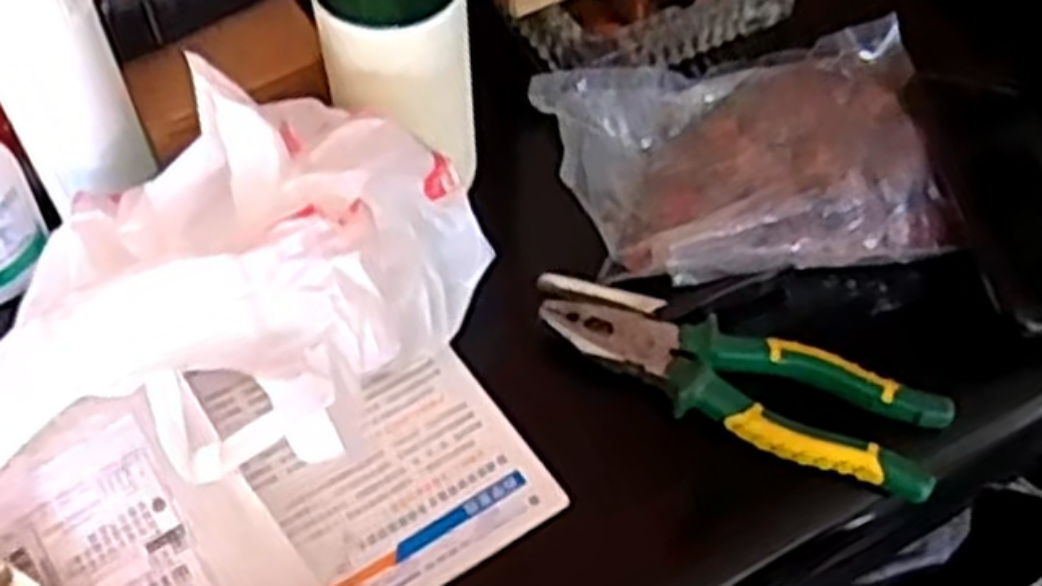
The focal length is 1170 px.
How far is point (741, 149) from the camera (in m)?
0.566
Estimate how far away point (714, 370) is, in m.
0.536
